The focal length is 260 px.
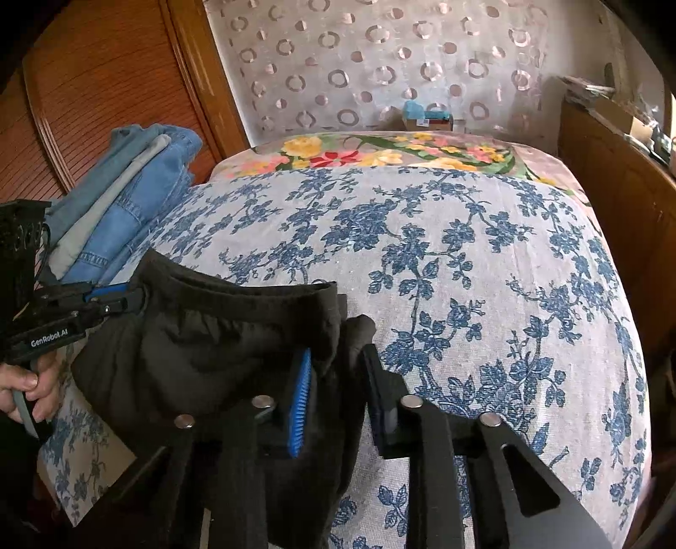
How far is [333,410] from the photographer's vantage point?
107 millimetres

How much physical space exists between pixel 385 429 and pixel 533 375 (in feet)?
0.311

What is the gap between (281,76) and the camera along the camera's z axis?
1.418 metres

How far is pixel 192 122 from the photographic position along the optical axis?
87.2cm

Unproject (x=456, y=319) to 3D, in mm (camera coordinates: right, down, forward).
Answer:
(67, 16, 134)

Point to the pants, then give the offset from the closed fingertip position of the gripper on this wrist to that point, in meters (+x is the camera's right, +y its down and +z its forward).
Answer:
(203, 351), offset (-0.075, -0.002, 0.002)

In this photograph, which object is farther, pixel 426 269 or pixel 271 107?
pixel 271 107

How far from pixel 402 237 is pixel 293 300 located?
0.100 metres

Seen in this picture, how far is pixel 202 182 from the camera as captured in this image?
1.027 meters

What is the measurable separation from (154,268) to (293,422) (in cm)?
16.4

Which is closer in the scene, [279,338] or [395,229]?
[279,338]

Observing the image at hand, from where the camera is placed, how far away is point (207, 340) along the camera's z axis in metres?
0.134

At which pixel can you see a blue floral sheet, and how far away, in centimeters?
(444, 262), 16.1 centimeters

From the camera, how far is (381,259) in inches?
6.82

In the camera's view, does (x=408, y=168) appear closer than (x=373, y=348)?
No

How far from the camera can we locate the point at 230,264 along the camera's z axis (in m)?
0.203

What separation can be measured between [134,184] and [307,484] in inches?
13.61

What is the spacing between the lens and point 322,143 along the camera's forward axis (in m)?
1.042

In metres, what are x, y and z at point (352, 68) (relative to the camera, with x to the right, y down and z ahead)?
(0.118, -1.483, 1.283)

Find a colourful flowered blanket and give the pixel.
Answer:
[380, 156]
